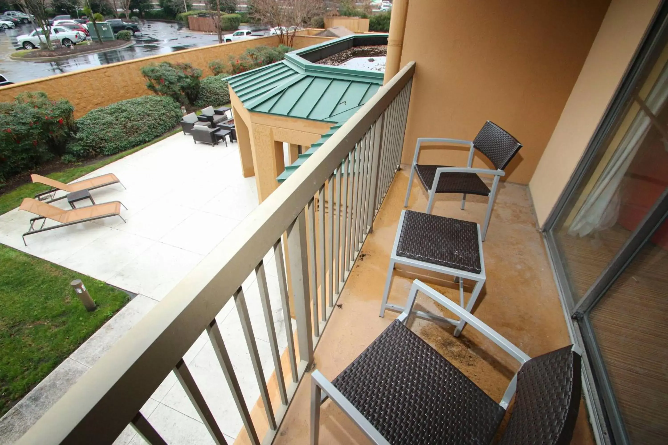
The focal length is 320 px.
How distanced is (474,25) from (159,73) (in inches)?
510

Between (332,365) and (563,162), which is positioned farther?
(563,162)

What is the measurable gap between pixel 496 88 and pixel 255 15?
22.4 meters

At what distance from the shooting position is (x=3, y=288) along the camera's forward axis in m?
5.52

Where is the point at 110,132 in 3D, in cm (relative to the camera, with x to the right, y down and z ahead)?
(-738, -297, 1041)

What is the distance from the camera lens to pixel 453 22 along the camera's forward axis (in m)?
2.92

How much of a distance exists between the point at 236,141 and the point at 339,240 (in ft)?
35.9

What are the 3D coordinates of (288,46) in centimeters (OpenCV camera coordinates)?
(-274, -1054, 1889)

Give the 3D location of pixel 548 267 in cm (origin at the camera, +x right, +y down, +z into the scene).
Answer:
(161, 34, 236)

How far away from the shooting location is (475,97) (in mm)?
3203

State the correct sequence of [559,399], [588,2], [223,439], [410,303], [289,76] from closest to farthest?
1. [559,399]
2. [223,439]
3. [410,303]
4. [588,2]
5. [289,76]

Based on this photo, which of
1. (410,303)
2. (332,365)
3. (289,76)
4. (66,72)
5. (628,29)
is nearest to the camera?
(410,303)

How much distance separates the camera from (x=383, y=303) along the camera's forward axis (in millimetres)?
1889

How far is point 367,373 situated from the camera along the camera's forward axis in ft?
3.92

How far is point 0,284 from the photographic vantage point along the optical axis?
559cm

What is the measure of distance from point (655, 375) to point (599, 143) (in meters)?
1.50

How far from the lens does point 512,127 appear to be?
3.24 meters

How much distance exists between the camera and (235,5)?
1138 inches

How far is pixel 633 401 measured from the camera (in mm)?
1362

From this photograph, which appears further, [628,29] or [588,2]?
[588,2]

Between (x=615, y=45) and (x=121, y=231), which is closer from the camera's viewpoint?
(x=615, y=45)

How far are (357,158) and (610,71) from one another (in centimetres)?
200

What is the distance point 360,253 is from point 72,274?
614 centimetres
